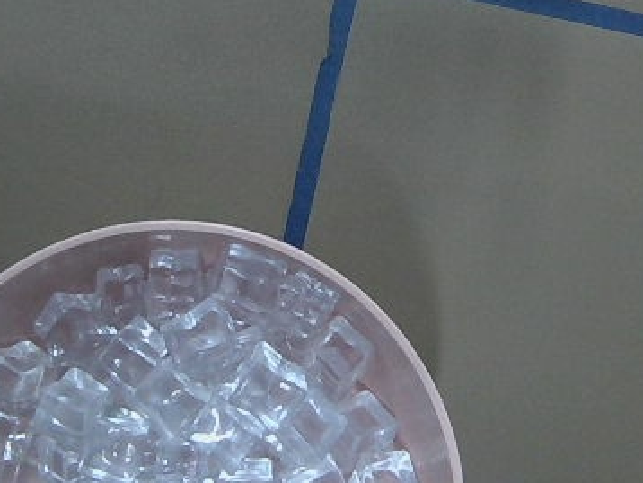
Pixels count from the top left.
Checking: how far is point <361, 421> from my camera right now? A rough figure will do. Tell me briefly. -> About 34 centimeters.
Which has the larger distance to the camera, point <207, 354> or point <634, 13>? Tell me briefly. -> Looks like point <634, 13>.
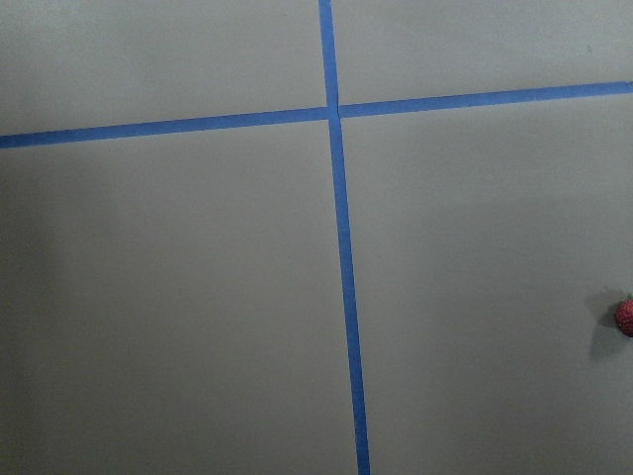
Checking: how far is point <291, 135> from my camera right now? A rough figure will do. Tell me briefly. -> About 36 centimeters.
